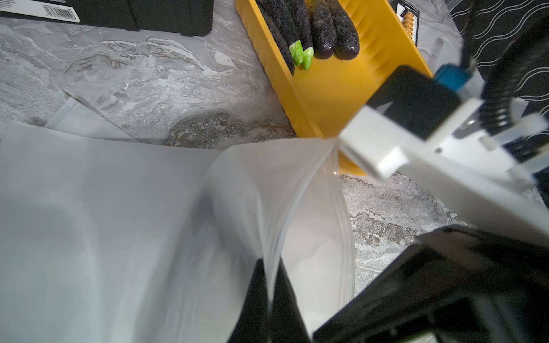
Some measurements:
Query: I want to know how far point (168, 66) is from the camera. I need it in centimetres. Leave out the unit.
Result: 26.2
Query: What distance is point (73, 87) from the camera at? I need it in centimetres. Leave out the unit.
Result: 22.3
Query: Of point (127, 280) and point (269, 49), which is a longer way from the camera?
Result: point (269, 49)
Query: Please tell me whether point (235, 141) or point (310, 98) is farther from the camera.
Result: point (310, 98)
Query: Quick one: depth of point (59, 42)? I need it in centimetres. Leave out the unit.
Result: 23.1
Query: Can you measure point (59, 42) to point (127, 280)? I need it in centimetres. Leave out the unit.
Result: 27.4
